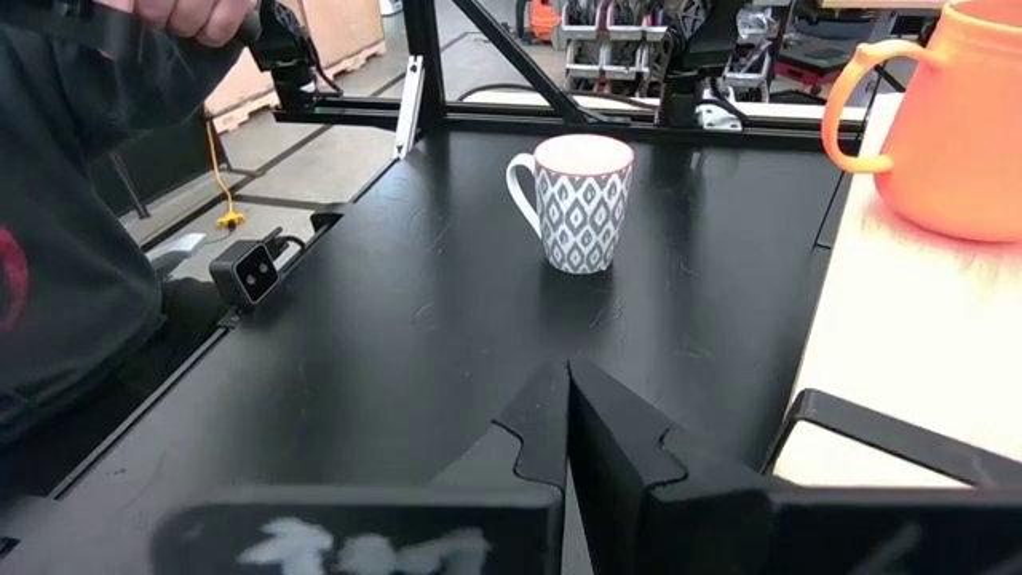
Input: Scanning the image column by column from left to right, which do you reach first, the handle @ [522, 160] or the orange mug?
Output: the handle
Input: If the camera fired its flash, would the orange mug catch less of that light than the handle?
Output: no
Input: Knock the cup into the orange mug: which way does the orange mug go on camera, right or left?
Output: right
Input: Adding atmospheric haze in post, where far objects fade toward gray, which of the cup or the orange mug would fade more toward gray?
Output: the cup
